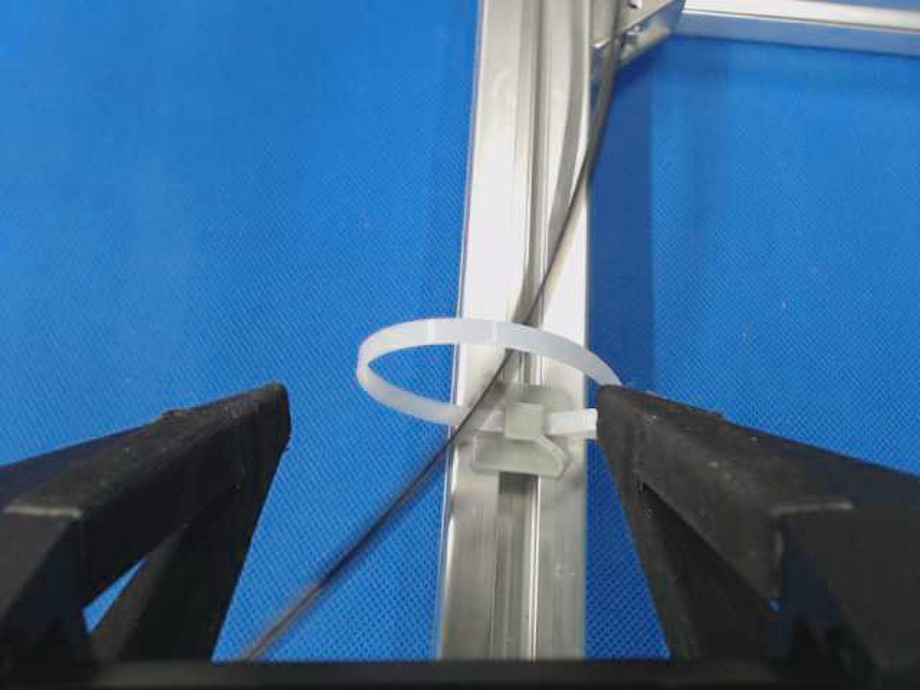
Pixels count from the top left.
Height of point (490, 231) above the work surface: 2.8cm.
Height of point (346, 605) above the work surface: 0.0cm.
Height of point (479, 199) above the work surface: 2.8cm.
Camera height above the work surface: 21.5cm.
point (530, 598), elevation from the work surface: 2.4cm.
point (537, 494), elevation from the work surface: 2.8cm.
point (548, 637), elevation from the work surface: 2.7cm.
